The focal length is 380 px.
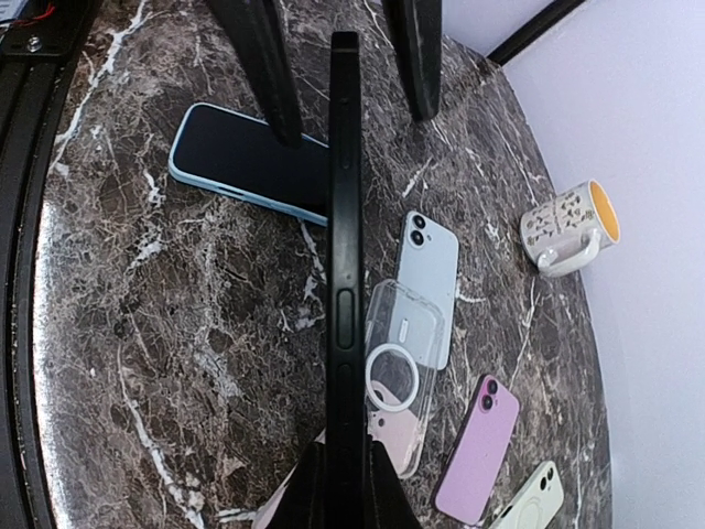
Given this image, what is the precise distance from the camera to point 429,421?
30.7cm

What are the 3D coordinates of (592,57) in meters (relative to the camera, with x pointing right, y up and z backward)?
(0.469, 0.389, -0.525)

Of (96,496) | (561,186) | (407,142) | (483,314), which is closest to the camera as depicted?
(96,496)

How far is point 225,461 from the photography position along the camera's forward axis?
217 millimetres

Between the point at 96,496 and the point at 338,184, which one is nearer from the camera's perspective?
the point at 338,184

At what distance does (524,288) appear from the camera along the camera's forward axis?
17.35 inches

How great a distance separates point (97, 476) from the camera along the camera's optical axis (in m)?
0.172

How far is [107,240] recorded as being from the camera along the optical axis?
221 millimetres

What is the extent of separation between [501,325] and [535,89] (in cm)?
53.3

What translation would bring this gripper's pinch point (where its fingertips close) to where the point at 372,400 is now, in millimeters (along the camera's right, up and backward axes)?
(23, -49, -176)

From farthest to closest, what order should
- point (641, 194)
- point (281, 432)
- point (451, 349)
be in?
1. point (641, 194)
2. point (451, 349)
3. point (281, 432)

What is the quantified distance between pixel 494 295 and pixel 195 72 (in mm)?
386

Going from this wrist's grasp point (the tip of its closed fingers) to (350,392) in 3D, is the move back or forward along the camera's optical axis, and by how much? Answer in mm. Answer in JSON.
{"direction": "back", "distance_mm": 19}

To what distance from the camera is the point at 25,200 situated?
195 mm

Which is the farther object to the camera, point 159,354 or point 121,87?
point 121,87

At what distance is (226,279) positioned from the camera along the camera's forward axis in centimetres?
25.8

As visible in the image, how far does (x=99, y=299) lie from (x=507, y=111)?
66.5cm

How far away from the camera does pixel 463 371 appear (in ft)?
1.129

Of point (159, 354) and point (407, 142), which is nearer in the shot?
point (159, 354)

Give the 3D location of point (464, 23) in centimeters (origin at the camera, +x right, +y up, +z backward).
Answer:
(24.1, 47.7, -61.3)

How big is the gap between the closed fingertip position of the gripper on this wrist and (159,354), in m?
0.171

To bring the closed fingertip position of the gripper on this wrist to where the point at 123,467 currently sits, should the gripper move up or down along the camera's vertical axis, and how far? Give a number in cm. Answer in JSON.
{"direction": "down", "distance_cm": 7.3}

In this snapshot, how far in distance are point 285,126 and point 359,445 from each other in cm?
8.2

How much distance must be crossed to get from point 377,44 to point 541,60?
1.362 ft

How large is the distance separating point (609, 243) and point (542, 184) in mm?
221

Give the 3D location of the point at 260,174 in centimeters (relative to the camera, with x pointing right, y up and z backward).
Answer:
(-6.4, 7.1, -28.5)

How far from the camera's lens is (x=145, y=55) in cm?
27.4
